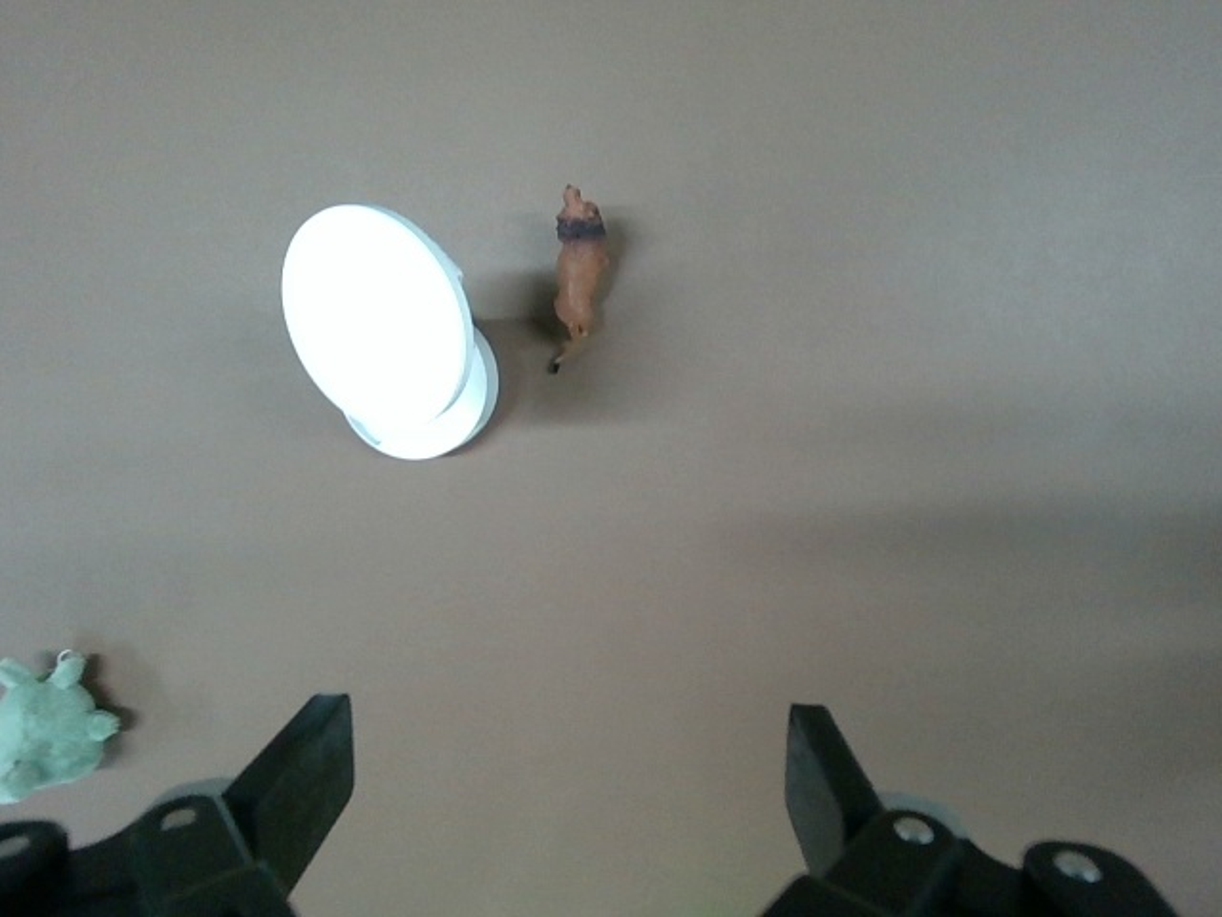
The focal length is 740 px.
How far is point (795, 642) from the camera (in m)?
0.60
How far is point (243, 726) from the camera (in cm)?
65.6
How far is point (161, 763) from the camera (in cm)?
66.8
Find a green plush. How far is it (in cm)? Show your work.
Pixel: (42, 728)
Endpoints: (61, 652), (61, 784)
Size in the image = 784 - 652 = 132 px
Actual size ≈ 11.0 cm
Depth = focal length × actual size / size in the image = 740 × 11.0 / 132 = 61.7 cm
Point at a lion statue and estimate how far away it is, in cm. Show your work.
Pixel: (581, 281)
Endpoints: (556, 278), (601, 280)
Size in the image = √((601 - 556)² + (280 - 278)²) = 45 px
Actual size ≈ 3.3 cm
Depth = focal length × actual size / size in the image = 740 × 3.3 / 45 = 54.3 cm
